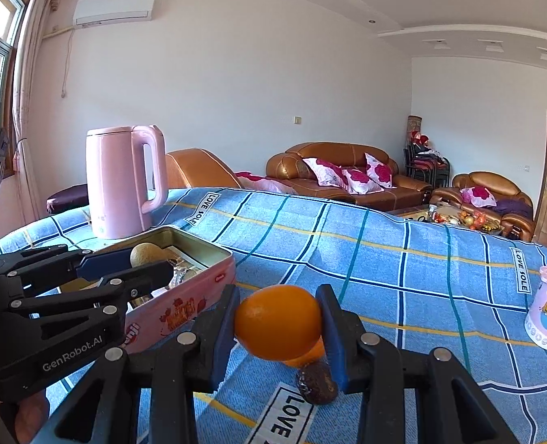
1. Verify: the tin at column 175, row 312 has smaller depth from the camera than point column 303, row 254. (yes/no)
Yes
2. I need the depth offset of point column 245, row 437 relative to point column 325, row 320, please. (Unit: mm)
~27 mm
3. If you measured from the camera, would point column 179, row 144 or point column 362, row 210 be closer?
Point column 362, row 210
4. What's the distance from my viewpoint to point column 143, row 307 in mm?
~187 mm
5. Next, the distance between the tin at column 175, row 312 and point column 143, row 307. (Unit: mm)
~40 mm
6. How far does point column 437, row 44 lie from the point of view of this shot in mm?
~2485 mm
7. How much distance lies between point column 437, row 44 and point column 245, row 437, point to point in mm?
~4548 mm
